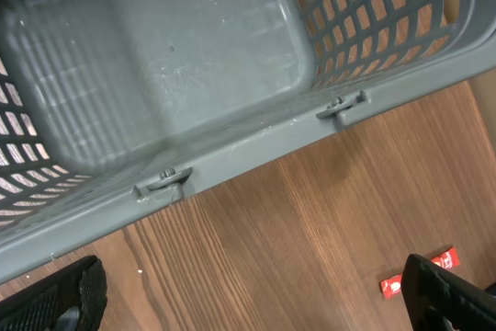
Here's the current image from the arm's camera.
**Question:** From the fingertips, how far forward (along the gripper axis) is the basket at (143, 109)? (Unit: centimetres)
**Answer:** About 30.7 centimeters

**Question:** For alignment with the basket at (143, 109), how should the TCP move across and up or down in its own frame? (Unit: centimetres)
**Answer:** Left 14.3 centimeters, down 3.1 centimeters

